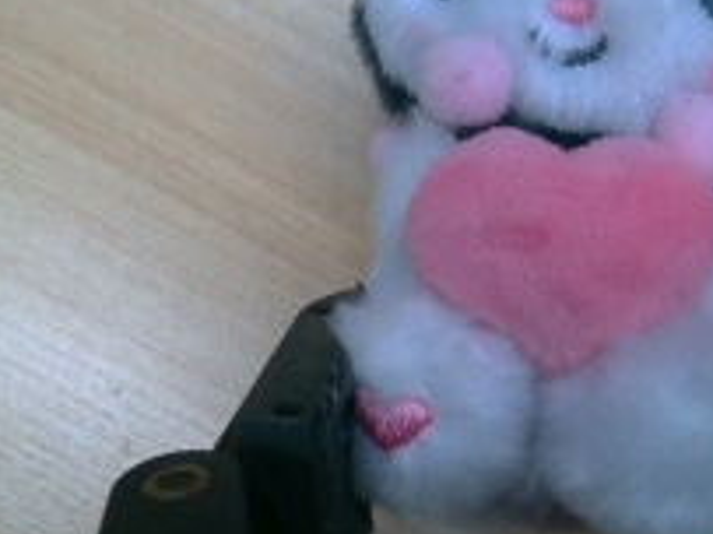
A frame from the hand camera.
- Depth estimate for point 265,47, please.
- 13.7 cm
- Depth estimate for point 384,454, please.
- 7.8 cm
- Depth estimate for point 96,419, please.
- 13.3 cm
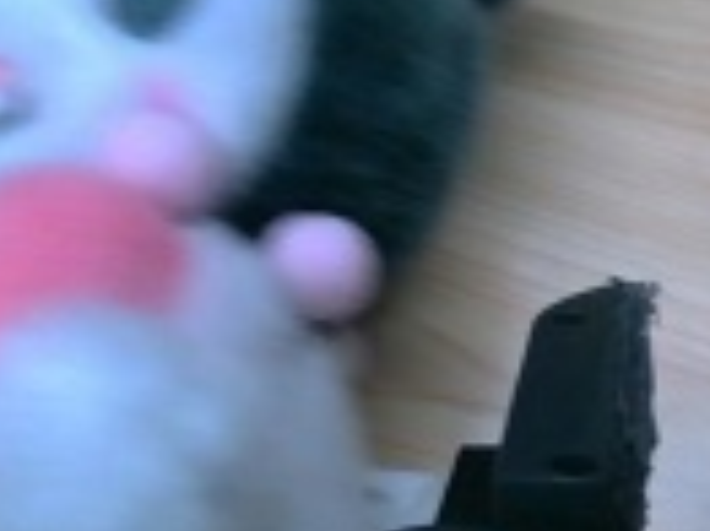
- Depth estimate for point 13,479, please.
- 9.7 cm
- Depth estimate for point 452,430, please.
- 14.4 cm
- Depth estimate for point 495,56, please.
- 17.9 cm
